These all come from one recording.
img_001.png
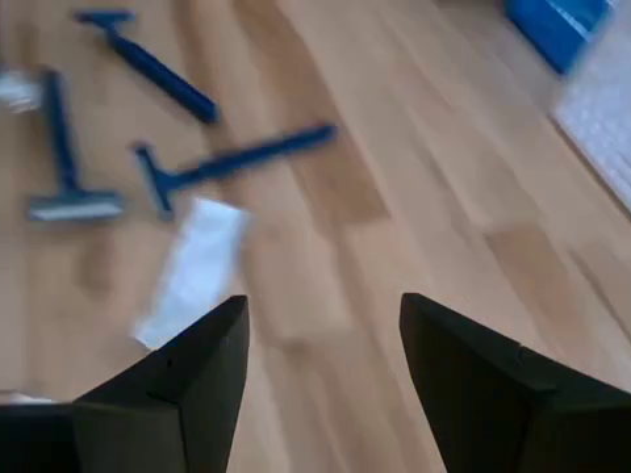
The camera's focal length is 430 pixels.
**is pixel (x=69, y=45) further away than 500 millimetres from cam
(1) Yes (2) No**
(2) No

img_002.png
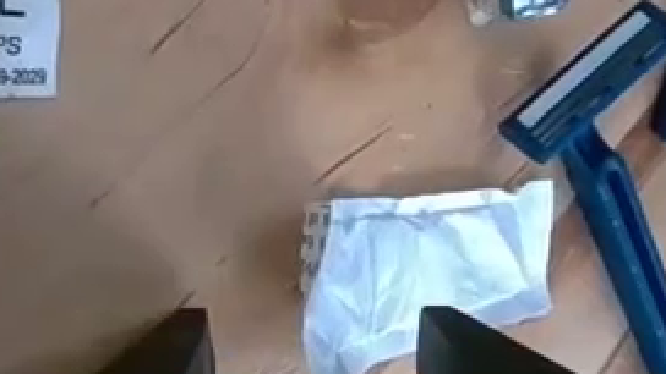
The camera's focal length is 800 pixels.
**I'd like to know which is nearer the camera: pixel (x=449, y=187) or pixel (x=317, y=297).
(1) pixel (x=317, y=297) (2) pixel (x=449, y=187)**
(1) pixel (x=317, y=297)

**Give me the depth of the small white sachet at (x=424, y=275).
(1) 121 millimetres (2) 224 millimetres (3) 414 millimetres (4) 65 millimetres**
(1) 121 millimetres

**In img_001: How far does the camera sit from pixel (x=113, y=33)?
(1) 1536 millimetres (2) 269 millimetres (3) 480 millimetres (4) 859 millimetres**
(2) 269 millimetres

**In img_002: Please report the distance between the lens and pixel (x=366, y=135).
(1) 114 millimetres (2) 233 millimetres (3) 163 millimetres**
(1) 114 millimetres

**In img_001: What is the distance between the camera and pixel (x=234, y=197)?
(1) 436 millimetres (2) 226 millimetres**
(2) 226 millimetres

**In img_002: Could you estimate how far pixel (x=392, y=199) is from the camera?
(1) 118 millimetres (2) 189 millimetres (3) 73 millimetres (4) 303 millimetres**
(1) 118 millimetres

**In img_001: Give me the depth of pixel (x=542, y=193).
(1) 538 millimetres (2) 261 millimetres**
(2) 261 millimetres

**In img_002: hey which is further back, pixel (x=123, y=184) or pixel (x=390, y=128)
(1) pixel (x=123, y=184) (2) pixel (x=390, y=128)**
(2) pixel (x=390, y=128)

